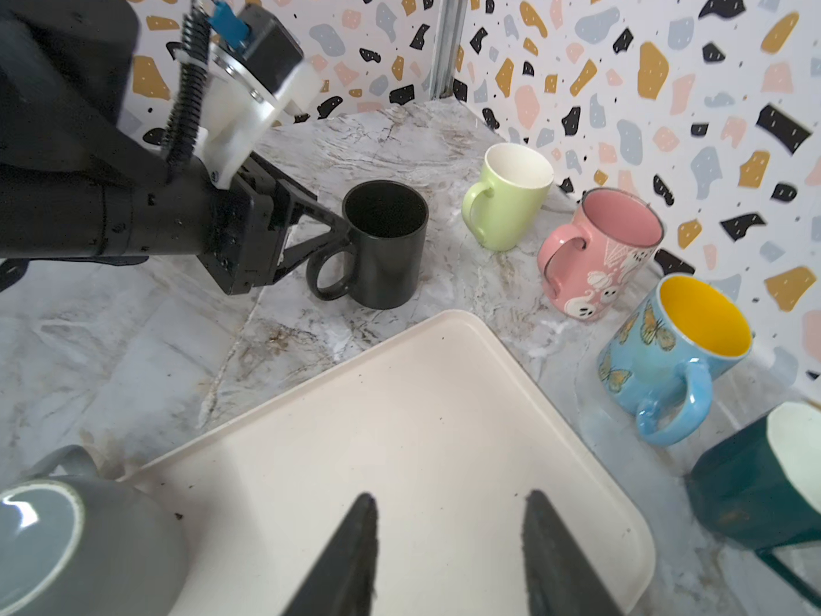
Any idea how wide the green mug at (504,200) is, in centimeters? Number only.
8
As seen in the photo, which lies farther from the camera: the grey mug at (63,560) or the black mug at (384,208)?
black mug
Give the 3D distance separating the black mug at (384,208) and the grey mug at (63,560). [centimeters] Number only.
32
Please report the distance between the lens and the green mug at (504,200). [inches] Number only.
17
